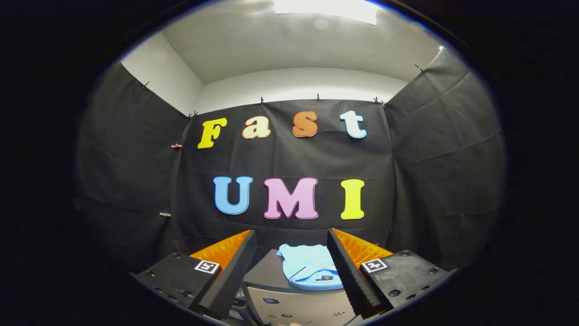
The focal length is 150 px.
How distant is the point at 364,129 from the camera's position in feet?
3.336

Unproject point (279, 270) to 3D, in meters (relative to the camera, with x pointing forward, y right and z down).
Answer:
(0.360, -0.044, 0.362)

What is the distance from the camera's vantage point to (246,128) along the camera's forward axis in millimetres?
1123

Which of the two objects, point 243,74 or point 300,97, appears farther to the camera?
point 243,74

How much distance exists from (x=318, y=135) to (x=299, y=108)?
0.337m

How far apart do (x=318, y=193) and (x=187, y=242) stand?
115.4cm

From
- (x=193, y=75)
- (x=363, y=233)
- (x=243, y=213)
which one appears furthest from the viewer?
(x=193, y=75)

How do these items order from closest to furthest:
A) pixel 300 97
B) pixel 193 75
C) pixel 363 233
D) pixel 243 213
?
pixel 363 233, pixel 243 213, pixel 300 97, pixel 193 75

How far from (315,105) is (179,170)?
1.363 meters

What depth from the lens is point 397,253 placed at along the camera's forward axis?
6.6cm

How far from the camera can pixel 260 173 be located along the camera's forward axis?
0.998 meters

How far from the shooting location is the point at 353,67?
175.1 centimetres

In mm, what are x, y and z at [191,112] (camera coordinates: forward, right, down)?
(1327, -1218, -765)

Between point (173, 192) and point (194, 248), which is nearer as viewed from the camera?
point (194, 248)

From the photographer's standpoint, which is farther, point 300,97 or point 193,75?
point 193,75

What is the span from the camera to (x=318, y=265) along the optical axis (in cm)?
37.1

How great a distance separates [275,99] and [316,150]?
0.729m

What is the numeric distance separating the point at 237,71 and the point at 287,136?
203.9cm

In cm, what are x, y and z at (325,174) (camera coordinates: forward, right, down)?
(94.5, 20.6, 3.6)

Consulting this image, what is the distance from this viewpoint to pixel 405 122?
2.719 feet

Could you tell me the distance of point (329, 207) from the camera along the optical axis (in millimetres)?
875

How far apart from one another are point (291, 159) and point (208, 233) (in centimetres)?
89.2

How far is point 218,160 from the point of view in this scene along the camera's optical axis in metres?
1.056
